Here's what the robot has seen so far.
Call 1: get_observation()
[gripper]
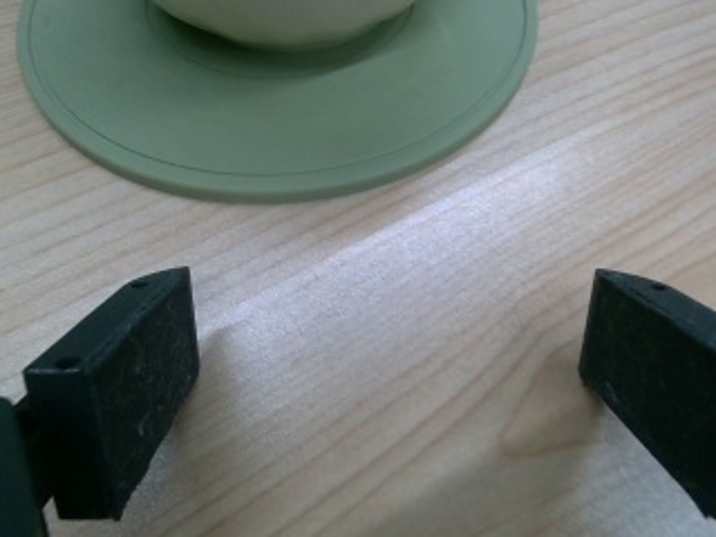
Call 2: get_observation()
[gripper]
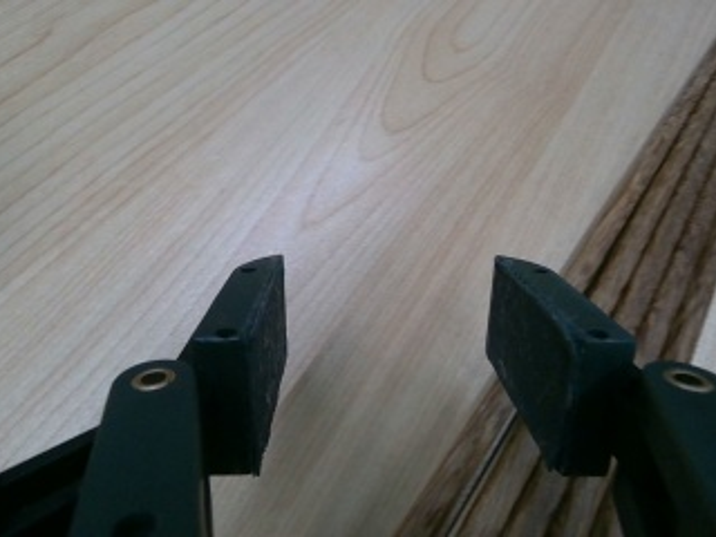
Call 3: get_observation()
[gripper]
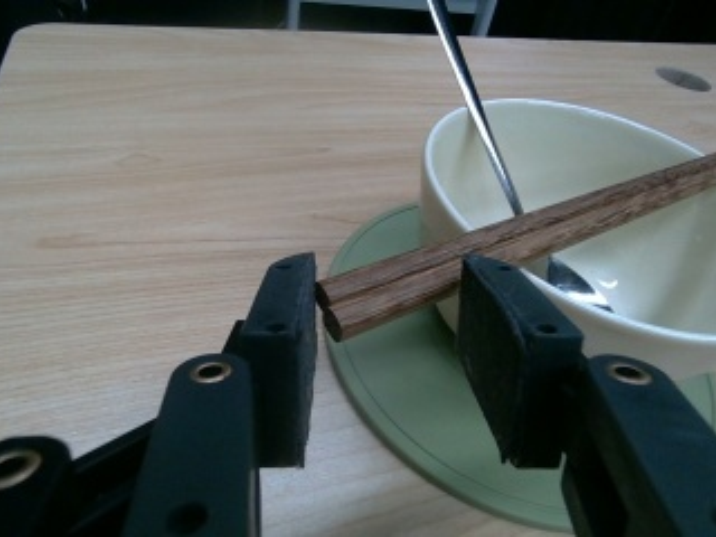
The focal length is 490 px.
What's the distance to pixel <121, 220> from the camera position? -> ~211 millimetres.
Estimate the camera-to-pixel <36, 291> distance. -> ~178 millimetres.
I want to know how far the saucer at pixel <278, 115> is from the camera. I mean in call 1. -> ~128 millimetres.
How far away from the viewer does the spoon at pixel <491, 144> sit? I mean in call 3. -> ~184 millimetres.
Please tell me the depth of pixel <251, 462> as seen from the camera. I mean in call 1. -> ~92 millimetres.
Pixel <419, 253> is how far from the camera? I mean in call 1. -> ~115 millimetres.
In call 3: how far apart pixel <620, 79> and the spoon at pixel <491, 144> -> ~334 millimetres.
